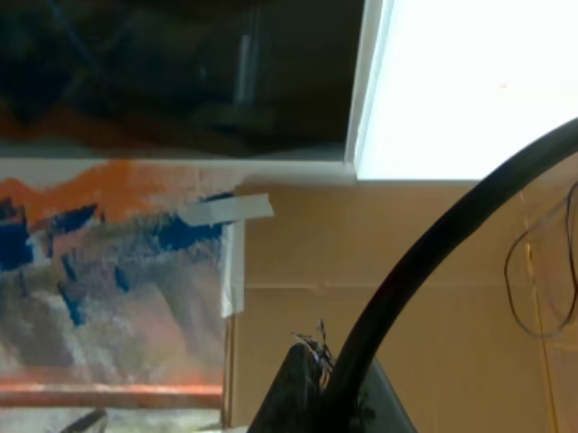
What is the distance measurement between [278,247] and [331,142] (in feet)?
0.80

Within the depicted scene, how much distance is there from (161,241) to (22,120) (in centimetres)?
36.5

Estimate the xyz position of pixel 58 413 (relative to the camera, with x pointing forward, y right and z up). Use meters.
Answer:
(0.920, -0.423, -0.362)

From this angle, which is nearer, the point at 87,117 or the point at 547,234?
the point at 547,234

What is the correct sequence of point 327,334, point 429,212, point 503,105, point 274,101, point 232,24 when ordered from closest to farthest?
point 232,24
point 503,105
point 274,101
point 327,334
point 429,212

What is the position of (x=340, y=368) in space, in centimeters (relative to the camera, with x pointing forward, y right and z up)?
(7.6, 0.8, -2.4)

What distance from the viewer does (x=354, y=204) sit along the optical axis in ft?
3.31

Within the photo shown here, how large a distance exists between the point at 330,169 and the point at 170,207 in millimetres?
350

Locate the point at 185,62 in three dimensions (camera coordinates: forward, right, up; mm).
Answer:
(769, -163, 245)

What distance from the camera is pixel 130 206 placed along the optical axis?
1041mm

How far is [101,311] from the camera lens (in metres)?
0.97

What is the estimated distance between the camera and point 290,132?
0.96m

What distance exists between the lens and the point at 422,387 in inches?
34.79

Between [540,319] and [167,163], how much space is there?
2.731 feet

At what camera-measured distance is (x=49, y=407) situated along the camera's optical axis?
36.37 inches

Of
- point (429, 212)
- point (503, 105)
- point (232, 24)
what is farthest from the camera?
point (429, 212)

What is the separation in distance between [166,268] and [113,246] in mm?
124

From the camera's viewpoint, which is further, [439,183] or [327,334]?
[439,183]

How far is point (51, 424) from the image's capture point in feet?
3.00

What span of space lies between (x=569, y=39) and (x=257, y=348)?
0.72 meters

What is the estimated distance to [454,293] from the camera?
93.5 cm

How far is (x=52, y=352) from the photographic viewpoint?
3.133 feet

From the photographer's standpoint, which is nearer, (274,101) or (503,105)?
(503,105)
